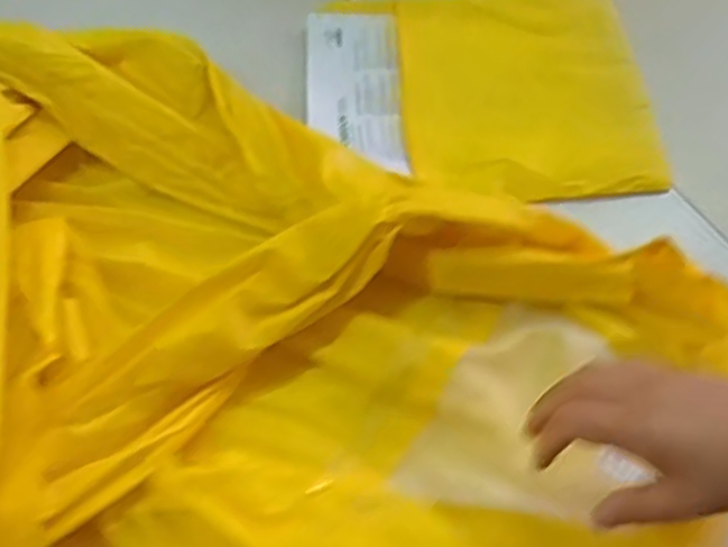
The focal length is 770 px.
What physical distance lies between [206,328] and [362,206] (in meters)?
0.138

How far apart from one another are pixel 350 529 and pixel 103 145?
0.382 metres

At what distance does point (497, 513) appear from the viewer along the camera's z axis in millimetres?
504

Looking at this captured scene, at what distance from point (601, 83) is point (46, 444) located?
539mm

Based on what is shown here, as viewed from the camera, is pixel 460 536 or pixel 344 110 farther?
pixel 344 110

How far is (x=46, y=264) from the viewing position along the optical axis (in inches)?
22.97

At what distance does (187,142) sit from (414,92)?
0.215m

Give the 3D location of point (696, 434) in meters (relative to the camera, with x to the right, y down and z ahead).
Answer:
(0.166, 0.080, 0.376)

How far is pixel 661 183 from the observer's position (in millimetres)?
663

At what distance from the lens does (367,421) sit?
558 mm

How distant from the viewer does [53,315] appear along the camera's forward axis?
21.89 inches

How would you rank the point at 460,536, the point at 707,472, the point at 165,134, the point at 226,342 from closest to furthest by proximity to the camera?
the point at 707,472 < the point at 460,536 < the point at 226,342 < the point at 165,134

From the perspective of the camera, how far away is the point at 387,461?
0.551 meters

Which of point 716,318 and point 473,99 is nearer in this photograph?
point 716,318

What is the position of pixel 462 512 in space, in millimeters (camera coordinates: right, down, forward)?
(66, 158, 509)

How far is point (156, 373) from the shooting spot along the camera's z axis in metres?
0.537

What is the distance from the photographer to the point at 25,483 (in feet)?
1.622

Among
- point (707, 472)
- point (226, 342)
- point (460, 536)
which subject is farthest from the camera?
point (226, 342)

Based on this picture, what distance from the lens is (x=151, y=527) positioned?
1.686 ft

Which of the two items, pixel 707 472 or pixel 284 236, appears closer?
pixel 707 472

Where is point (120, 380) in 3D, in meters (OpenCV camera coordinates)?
(-0.161, 0.071, 0.529)

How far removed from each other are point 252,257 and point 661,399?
29.0 cm

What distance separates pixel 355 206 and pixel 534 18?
1.029 feet
